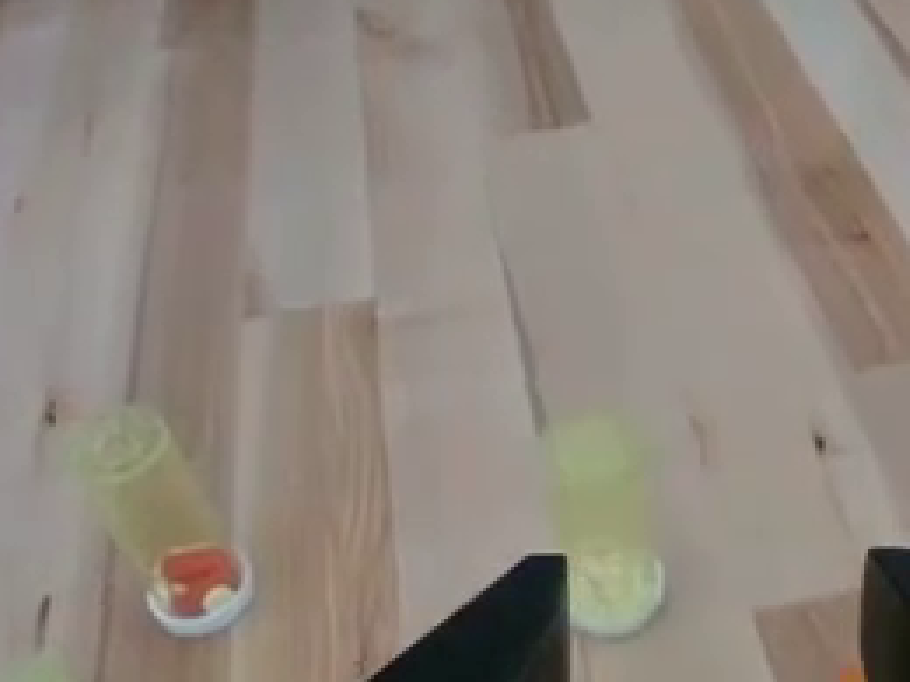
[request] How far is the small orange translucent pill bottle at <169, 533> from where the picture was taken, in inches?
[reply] 10.8 in
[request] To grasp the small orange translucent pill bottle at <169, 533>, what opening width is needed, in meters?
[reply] 0.022 m
